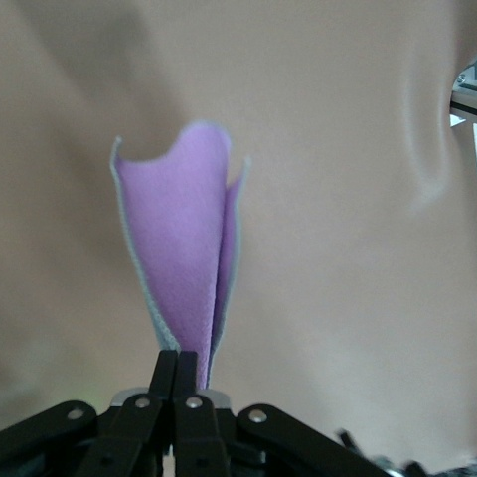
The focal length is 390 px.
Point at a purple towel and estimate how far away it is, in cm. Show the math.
Position in the image: (177, 203)
Opposite edges: (136, 267), (239, 247)
Span in the image = sqrt((239 - 136)^2 + (267 - 247)^2) = 105 px
Physical span ≈ 5.4 cm
Distance = focal length * physical span / span in the image = 390 * 5.4 / 105 = 20.1 cm
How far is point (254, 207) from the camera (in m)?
0.64
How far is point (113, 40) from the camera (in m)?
0.49
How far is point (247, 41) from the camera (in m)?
0.51
